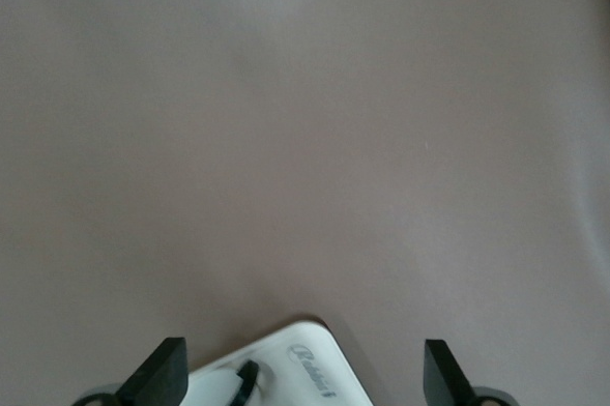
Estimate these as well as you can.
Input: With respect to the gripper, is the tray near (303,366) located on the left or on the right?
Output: left
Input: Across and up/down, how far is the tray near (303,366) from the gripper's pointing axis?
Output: left by 0.023 meters and down by 0.158 meters
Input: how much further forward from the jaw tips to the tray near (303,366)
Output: 0.314 meters
